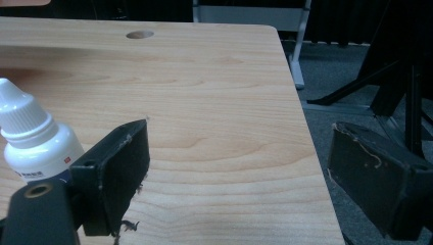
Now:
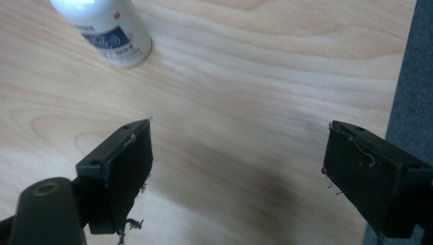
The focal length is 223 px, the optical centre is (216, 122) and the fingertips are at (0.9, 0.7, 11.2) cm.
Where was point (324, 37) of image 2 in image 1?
[252, 154]
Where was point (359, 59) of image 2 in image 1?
[286, 164]
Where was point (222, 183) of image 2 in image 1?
out of view
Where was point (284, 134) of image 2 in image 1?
out of view
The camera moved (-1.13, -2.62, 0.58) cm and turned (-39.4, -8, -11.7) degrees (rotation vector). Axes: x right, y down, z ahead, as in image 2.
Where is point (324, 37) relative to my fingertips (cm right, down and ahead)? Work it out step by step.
In image 1: (252, 154)
Lens distortion: small
Without the rotation = (252, 154) rotated by (39.4, 8, 11.7) degrees = (303, -1)
Shift in y = -1 - 37 = -38 px
Pixels from centre = -1 - 122 = -123 px
Depth = (focal length × move down - pixels from centre × move ahead) / shift = (223 × (-2.62) - (-123) × 0.58) / (-38) = (-584.26 - (-71.34)) / (-38) = -512.92 / (-38) = 13.5 cm
Right of the camera = (x - centre x) × depth / focal length = (324 - 216) × 13.5 / 223 = 6.5 cm
Down from the camera = (y - centre y) × depth / focal length = (37 - 122) × 13.5 / 223 = -5.1 cm
From the fingertips = (right, down, depth) - fingertips = (6.5, -5.1, 13.5) - (0.9, 0.7, 11.2) = (5.6, -5.8, 2.3) cm
Would closing now pinch that exact spot? no
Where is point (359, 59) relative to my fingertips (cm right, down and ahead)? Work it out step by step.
In image 1: (286, 164)
Lens distortion: small
Without the rotation = (286, 164) rotated by (39.4, 8, 11.7) degrees = (338, 19)
Shift in y = 19 - 59 = -40 px
Pixels from centre = 19 - 122 = -103 px
Depth = (focal length × move down - pixels from centre × move ahead) / shift = (223 × (-2.62) - (-103) × 0.58) / (-40) = (-584.26 - (-59.74)) / (-40) = -524.52 / (-40) = 13.1 cm
Right of the camera ≈ 8.6 cm
Down from the camera ≈ -3.7 cm
From the fingertips = (right, down, depth) - fingertips = (8.6, -3.7, 13.1) - (0.9, 0.7, 11.2) = (7.7, -4.4, 1.9) cm
Would closing now pinch that exact spot? no
